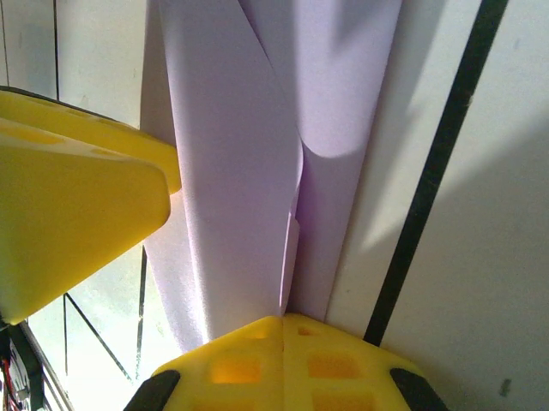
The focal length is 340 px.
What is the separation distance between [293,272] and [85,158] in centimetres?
5.6

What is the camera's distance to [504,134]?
0.056m

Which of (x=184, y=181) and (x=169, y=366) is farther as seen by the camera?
(x=184, y=181)

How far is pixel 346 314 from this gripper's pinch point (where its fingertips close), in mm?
21

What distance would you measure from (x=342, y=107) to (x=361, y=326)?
51 mm

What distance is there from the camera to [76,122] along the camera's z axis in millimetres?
107

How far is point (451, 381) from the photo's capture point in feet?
0.221

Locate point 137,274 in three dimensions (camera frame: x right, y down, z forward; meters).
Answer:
(-0.062, 0.030, 0.152)

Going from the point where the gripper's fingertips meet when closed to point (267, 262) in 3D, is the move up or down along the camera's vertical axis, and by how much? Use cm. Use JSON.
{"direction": "up", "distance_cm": 2.0}

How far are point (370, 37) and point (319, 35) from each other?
1.2 centimetres

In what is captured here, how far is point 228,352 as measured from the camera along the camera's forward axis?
71 mm

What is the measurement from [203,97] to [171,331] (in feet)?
0.317

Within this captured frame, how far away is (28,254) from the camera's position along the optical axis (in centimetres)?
6.1

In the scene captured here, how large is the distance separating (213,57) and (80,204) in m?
0.052

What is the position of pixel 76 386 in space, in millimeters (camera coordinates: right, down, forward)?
(-143, 129, 243)

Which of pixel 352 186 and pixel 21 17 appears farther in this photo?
pixel 21 17

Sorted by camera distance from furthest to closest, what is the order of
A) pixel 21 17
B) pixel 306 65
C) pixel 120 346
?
pixel 21 17 → pixel 120 346 → pixel 306 65

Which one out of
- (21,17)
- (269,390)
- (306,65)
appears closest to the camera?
(269,390)

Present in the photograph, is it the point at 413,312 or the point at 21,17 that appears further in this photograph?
the point at 21,17

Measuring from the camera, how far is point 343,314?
82mm

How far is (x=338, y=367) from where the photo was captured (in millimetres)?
71

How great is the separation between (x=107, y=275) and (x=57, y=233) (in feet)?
0.408

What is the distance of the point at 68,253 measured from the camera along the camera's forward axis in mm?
66

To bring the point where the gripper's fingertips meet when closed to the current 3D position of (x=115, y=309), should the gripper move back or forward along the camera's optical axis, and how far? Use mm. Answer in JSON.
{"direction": "forward", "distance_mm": 83}

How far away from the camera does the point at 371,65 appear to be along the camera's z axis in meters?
0.069

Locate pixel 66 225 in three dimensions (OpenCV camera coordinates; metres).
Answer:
(-0.040, 0.003, 0.065)

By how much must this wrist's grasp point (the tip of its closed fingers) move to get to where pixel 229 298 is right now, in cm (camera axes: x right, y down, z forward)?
(-1.6, -0.7, 1.0)
